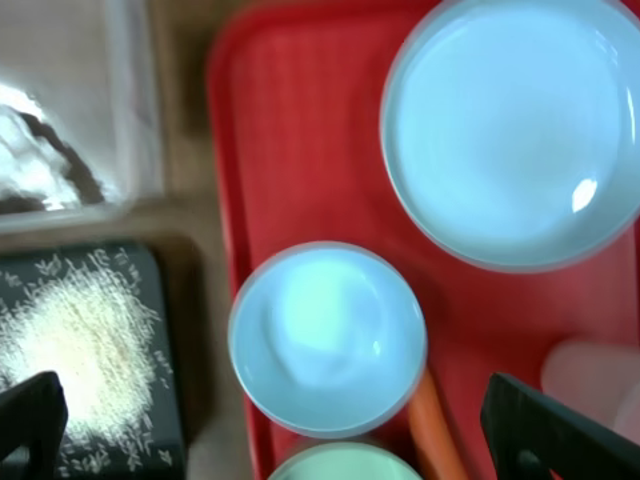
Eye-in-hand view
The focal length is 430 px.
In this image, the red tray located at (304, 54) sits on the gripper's right.
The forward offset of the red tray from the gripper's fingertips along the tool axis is 25.4 centimetres.
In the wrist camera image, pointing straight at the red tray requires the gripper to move up.
